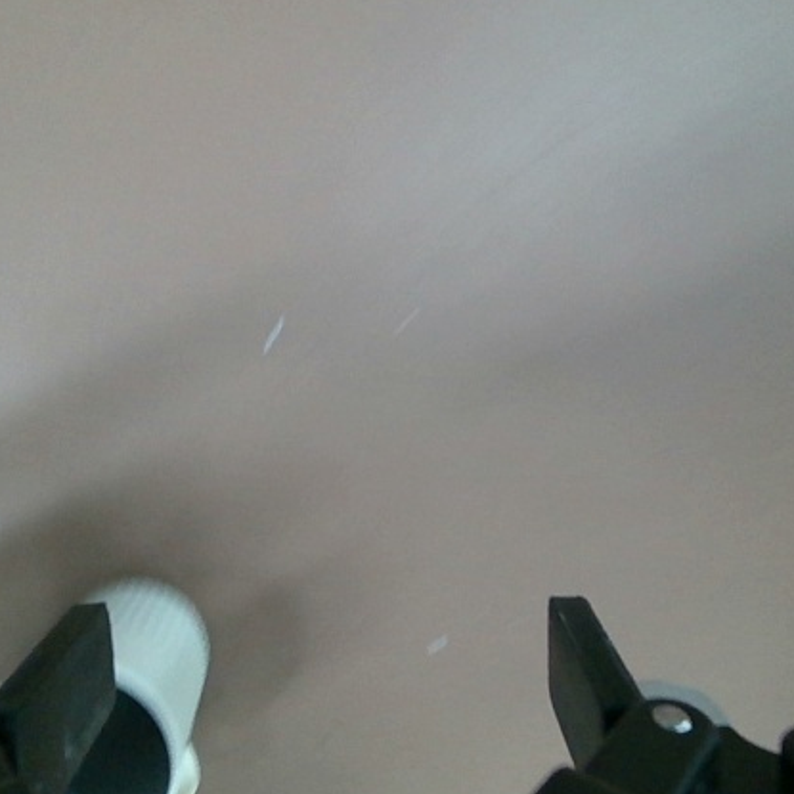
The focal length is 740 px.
1. Q: fingertip offset to the cup located at (x=152, y=651) in gripper frame? A rough figure will do.
Left by 88 millimeters, down by 92 millimeters, forward by 148 millimeters.
